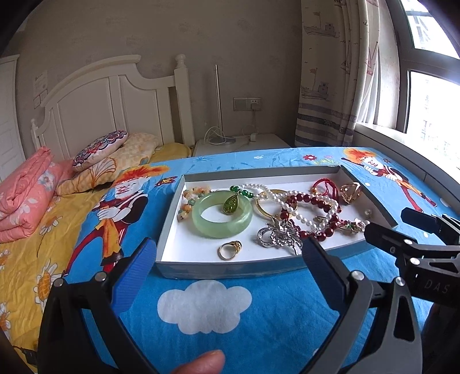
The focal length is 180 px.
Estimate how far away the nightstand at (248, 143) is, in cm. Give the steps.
Real size ≈ 50.8 cm
Opposite edges: (194, 148), (282, 140)
Size in pixels = √((282 − 194)² + (148 − 140)²) = 88 px
Depth = focal length × real size ÷ size in pixels = 180 × 50.8 ÷ 88 = 103.9 cm
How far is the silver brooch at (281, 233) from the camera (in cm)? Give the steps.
Real size ≈ 3.2 cm
Opposite edges: (278, 246), (285, 219)
Size in pixels = √((285 − 278)² + (246 − 219)²) = 28 px
Depth = focal length × real size ÷ size in pixels = 180 × 3.2 ÷ 28 = 20.6 cm
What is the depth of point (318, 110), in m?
0.741
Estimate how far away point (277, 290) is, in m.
0.145
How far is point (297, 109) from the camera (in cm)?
105.2
